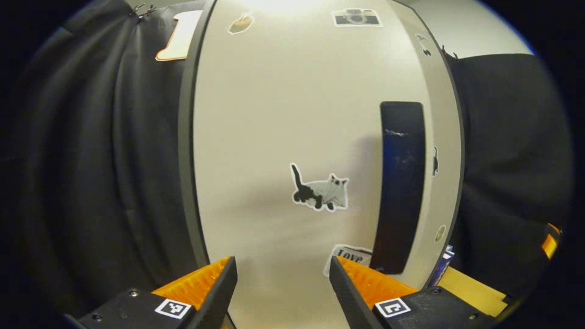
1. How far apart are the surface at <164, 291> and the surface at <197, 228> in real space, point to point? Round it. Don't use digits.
six inches
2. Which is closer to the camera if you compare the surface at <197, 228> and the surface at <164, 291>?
the surface at <164, 291>
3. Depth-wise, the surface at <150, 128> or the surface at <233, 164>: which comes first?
the surface at <233, 164>
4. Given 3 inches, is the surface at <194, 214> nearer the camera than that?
no
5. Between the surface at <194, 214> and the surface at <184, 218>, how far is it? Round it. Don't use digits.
seventeen inches
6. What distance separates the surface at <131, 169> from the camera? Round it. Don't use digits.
eighteen inches
